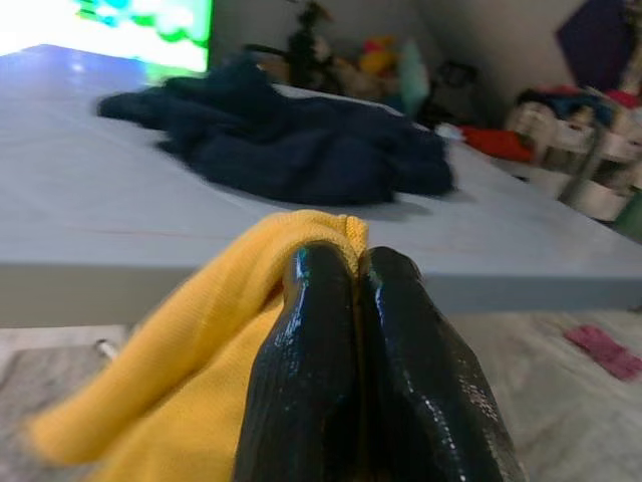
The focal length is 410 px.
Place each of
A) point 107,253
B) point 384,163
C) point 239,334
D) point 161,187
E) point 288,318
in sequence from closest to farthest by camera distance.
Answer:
point 288,318
point 239,334
point 107,253
point 161,187
point 384,163

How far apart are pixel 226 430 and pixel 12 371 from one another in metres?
1.14

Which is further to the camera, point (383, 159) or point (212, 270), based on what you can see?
point (383, 159)

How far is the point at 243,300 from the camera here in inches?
4.01

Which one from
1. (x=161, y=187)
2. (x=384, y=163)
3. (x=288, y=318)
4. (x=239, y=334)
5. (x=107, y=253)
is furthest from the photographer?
(x=384, y=163)

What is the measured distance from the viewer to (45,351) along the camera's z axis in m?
1.00

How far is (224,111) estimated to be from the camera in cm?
35.1

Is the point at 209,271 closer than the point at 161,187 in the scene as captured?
Yes

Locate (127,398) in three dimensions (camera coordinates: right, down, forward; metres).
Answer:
(-0.049, 0.039, 0.100)

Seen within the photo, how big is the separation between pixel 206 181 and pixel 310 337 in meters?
0.26

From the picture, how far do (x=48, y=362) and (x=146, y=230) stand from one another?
100.1 centimetres

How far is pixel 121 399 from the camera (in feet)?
0.33

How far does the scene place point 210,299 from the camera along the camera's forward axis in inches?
3.97

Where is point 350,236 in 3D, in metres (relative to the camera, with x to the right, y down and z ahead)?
(0.007, -0.001, 0.110)

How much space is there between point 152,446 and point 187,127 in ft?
0.97

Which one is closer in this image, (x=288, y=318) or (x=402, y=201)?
(x=288, y=318)

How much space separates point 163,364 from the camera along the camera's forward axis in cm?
9.9

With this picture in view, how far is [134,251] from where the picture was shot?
201 millimetres

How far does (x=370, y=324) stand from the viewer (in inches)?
2.78

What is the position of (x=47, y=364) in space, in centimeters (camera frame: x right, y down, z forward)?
(-67.2, 29.8, 97.6)

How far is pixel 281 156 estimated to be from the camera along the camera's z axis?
31.9cm

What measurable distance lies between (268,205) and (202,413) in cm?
20.9

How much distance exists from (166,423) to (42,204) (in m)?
0.18
